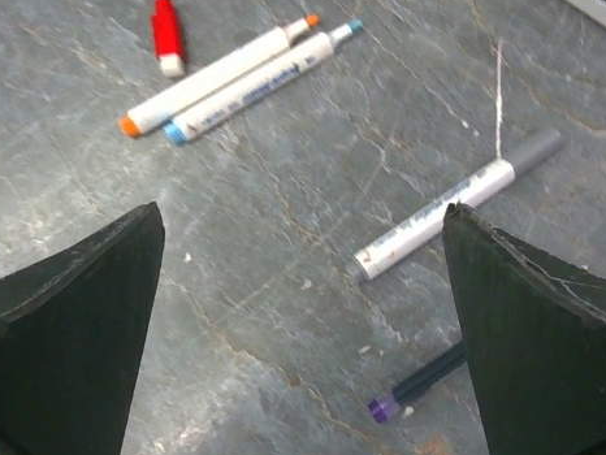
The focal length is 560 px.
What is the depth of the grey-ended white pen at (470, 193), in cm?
27.2
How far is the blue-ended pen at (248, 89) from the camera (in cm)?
28.1
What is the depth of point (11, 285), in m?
0.090
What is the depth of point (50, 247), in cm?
26.8
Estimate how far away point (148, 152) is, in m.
0.278
